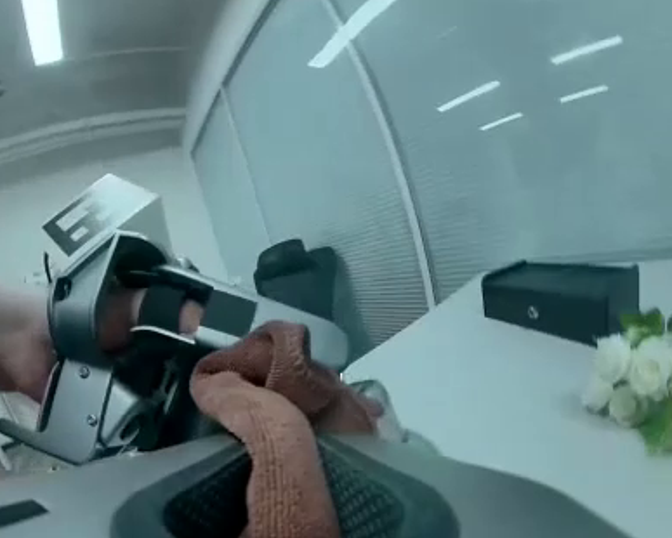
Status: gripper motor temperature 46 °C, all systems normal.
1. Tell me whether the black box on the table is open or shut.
The black box is shut.
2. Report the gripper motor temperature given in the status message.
The gripper motor temperature is 46 °C.
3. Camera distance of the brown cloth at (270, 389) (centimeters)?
From the viewpoint of this photo, the brown cloth at (270, 389) is 9.0 centimetres away.
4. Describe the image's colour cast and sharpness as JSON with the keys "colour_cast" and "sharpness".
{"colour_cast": "blue-green", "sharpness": "slightly soft"}
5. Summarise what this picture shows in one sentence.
A gripper holds a reddish-brown cloth beside a white table with a black box and white flowers, in a room with glass partitions and a dark chair.
